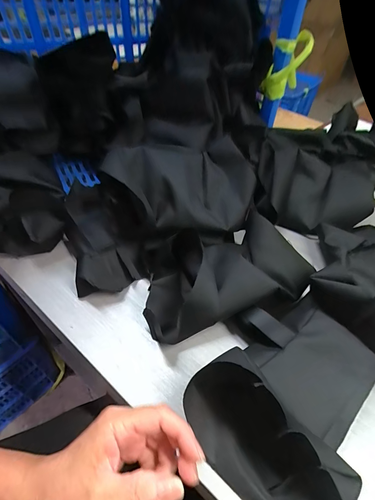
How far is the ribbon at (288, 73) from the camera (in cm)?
53.0
